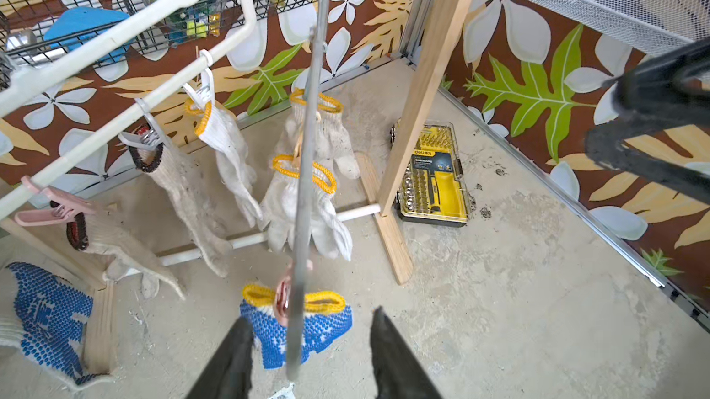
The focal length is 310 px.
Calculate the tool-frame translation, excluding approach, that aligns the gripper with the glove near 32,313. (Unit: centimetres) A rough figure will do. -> 28 cm left, 17 cm down.
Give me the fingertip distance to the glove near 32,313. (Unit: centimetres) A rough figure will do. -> 36 cm.
